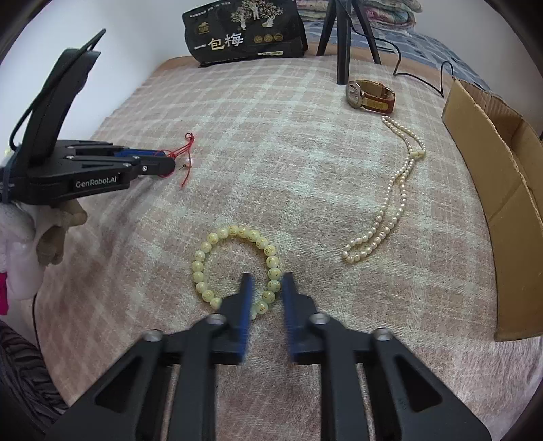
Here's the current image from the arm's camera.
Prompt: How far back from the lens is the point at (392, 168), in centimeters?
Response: It's roughly 14.5 cm from the lens.

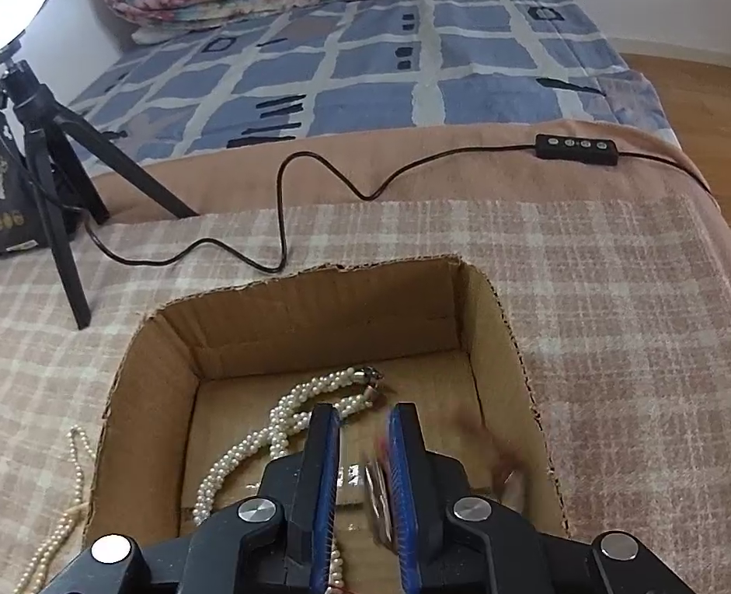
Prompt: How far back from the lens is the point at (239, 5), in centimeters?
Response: It's roughly 85.6 cm from the lens.

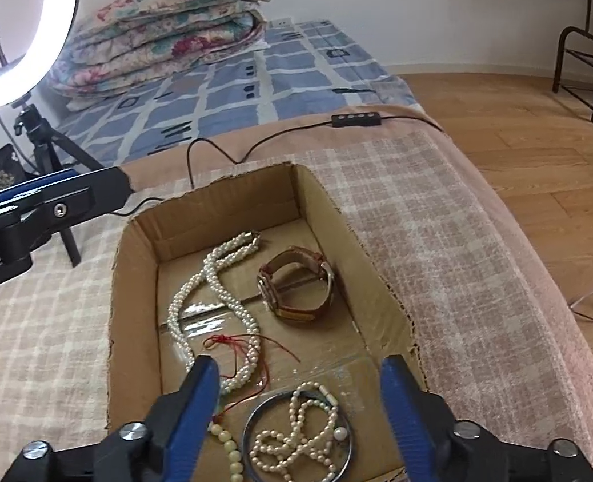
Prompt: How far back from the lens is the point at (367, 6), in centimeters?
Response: It's roughly 127.1 cm from the lens.

